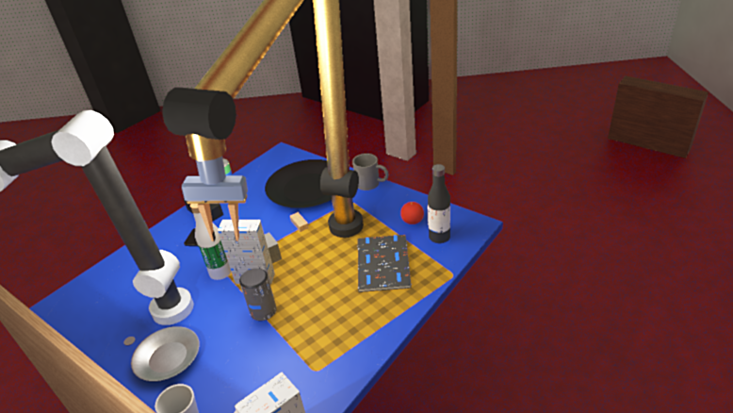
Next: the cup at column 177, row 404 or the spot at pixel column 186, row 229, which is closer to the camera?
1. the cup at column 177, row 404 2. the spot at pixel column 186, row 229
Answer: 1. the cup at column 177, row 404
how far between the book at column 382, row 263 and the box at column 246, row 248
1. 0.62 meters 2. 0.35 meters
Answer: 2. 0.35 meters
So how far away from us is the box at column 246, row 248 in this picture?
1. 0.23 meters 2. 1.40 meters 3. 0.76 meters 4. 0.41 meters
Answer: 2. 1.40 meters
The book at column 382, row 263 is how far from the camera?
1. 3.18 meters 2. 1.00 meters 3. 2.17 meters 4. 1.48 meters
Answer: 4. 1.48 meters
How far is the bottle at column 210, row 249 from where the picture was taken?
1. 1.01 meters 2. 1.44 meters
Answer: 2. 1.44 meters
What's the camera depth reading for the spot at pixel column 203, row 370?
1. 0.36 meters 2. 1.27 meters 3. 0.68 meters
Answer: 2. 1.27 meters
